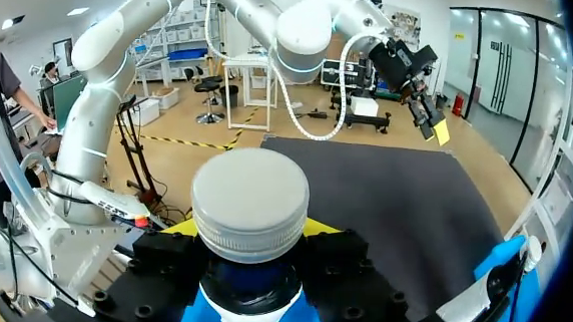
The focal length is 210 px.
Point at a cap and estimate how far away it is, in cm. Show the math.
Pixel: (249, 192)
Edges: (193, 206), (307, 206)
Apparent span = 307 - 193 = 114 px
True span ~ 4.0 cm
Distance = focal length * true span / apparent span = 210 * 4.0 / 114 = 7.4 cm
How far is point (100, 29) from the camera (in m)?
0.304
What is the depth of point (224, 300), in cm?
8.3
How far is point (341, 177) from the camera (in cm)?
46.7
